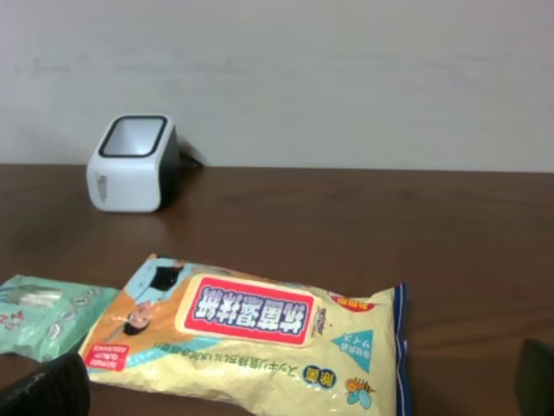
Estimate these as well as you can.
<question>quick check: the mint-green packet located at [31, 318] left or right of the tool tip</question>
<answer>Should be left.</answer>
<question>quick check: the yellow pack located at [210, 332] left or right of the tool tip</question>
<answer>Should be left.</answer>
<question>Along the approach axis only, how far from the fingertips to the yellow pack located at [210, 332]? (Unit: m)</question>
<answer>Approx. 0.147 m.</answer>
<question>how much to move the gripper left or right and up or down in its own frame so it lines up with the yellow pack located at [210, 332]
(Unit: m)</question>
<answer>The sideways and vertical offset from the gripper's axis to the yellow pack located at [210, 332] is 0.053 m to the left and 0.100 m down.</answer>
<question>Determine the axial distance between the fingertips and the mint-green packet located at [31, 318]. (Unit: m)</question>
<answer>About 0.177 m along the axis.</answer>
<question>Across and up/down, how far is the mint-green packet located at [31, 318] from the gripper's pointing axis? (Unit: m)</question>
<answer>Move 0.191 m to the left and 0.112 m down.</answer>
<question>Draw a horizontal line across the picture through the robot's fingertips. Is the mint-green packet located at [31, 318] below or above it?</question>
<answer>The mint-green packet located at [31, 318] appears above the robot's fingertips in the picture.</answer>
